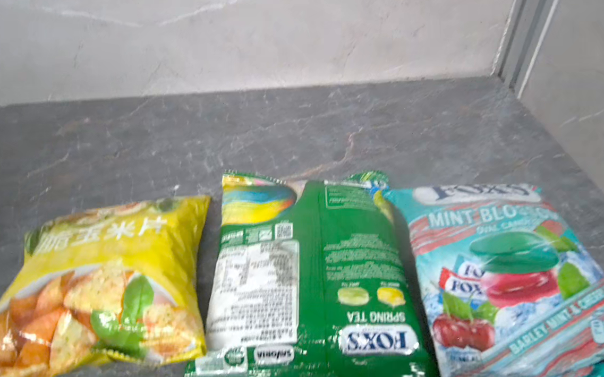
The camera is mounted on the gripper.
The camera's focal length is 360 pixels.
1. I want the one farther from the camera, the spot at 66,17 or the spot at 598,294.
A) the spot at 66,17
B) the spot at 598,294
A) the spot at 66,17
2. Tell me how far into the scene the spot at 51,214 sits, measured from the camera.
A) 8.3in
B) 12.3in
B) 12.3in
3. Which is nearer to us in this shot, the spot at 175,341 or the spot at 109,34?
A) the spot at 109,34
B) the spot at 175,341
B) the spot at 175,341
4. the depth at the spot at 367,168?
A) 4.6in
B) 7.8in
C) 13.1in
C) 13.1in
